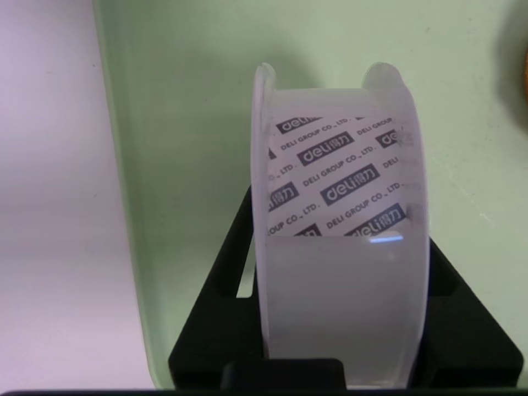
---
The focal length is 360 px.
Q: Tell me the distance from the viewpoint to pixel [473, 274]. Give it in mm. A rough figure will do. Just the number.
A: 175
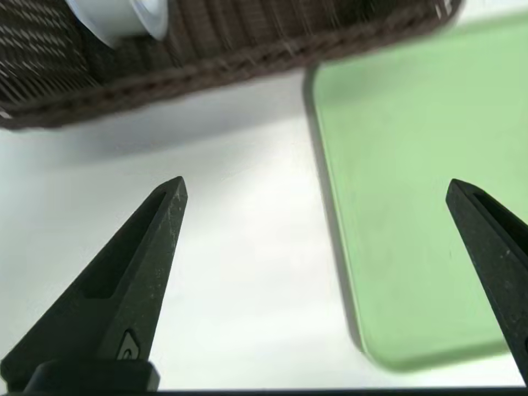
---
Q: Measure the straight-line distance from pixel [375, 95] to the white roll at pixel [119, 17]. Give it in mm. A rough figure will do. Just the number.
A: 193
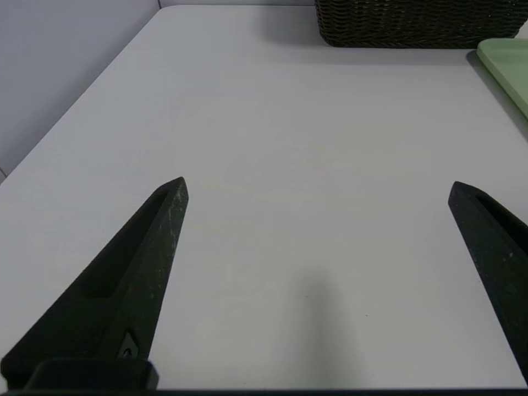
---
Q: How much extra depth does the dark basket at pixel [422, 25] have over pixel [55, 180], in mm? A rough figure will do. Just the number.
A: 119
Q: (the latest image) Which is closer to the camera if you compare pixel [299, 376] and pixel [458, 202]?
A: pixel [458, 202]
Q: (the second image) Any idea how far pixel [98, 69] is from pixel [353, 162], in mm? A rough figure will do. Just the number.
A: 219
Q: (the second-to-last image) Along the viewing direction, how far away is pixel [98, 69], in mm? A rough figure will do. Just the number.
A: 295
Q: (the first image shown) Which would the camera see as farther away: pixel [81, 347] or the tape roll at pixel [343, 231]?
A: pixel [81, 347]
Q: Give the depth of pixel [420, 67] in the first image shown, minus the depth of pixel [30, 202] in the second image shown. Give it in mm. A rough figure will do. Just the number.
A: -156
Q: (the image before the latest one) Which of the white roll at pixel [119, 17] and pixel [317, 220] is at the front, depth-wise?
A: white roll at pixel [119, 17]
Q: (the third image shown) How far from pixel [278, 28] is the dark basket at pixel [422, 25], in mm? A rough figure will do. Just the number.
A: 188
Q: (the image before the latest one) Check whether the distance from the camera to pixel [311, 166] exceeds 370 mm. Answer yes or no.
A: No.
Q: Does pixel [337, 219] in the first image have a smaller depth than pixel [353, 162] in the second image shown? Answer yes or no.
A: Yes.
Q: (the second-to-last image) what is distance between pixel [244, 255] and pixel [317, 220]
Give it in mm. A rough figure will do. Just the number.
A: 68
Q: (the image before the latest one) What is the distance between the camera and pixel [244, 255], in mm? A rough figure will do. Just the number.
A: 302
